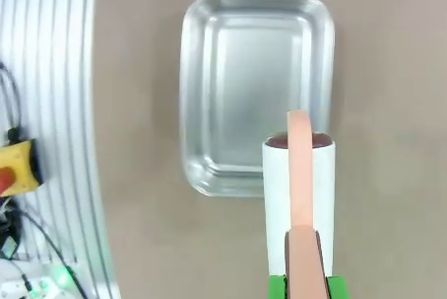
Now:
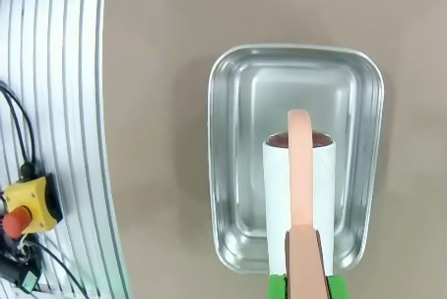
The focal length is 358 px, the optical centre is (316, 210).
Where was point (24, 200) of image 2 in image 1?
[8, 161]
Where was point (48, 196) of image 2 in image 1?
[32, 159]
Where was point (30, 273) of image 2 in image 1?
[9, 239]
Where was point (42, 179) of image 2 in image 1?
[27, 142]
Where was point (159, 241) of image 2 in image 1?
[133, 181]
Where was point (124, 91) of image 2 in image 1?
[110, 42]
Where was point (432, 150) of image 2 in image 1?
[384, 92]
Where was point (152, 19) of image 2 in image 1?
out of view
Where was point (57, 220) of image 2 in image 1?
[39, 183]
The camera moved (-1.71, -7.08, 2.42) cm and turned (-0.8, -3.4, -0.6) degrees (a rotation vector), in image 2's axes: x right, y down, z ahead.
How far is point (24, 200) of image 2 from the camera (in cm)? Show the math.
In image 1: (8, 161)
Lens distortion: too large to triangulate
Depth by eye ≈ 40.0 cm
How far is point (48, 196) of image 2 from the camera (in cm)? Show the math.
In image 1: (32, 159)
Lens distortion: too large to triangulate
Depth by eye ≈ 43.7 cm
